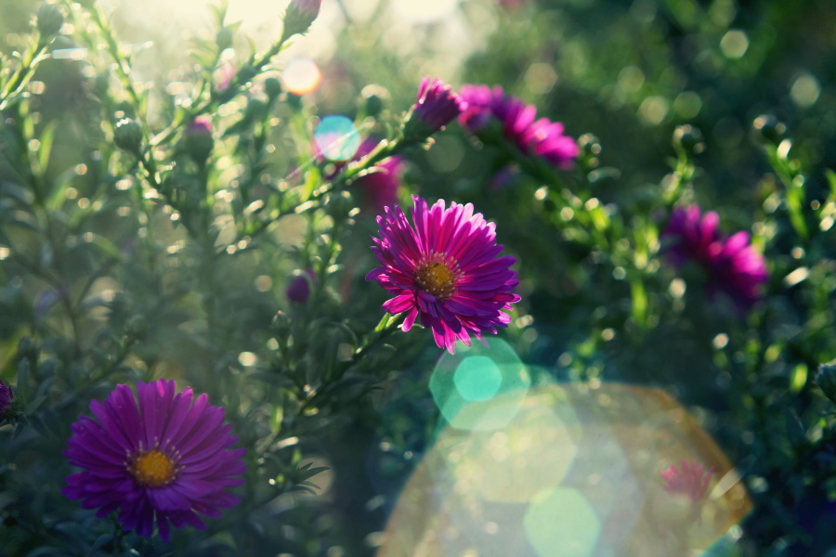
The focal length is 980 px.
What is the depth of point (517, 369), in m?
0.263
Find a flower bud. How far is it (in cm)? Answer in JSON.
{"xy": [432, 110], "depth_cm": 22.3}
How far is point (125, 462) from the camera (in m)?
0.204
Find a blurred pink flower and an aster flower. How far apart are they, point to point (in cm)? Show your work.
Blurred pink flower: pixel (516, 124), depth ≈ 27.8 cm
Aster flower: pixel (154, 458), depth ≈ 20.4 cm
Gap across the image ≈ 11.5 cm
Depth gap = 27.8 - 20.4 = 7.4 cm
Straight-line distance = sqrt(gap across the image^2 + depth gap^2) = sqrt(11.5^2 + 7.4^2) = 13.7 cm
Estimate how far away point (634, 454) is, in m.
0.268
